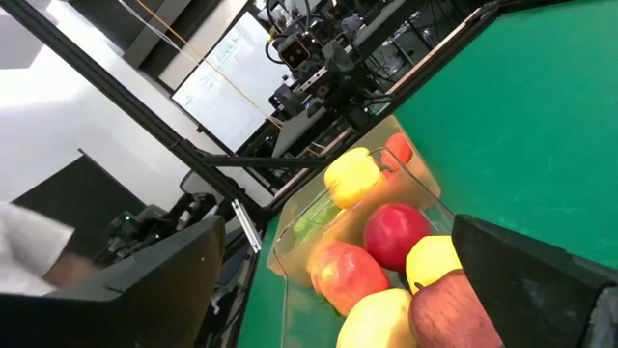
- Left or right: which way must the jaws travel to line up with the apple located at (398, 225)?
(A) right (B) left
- A
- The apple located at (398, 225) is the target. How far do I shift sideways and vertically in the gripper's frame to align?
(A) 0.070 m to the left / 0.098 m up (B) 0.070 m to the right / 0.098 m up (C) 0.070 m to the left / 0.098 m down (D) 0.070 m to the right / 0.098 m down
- D
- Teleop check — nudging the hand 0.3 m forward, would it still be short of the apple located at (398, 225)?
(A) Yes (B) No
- B
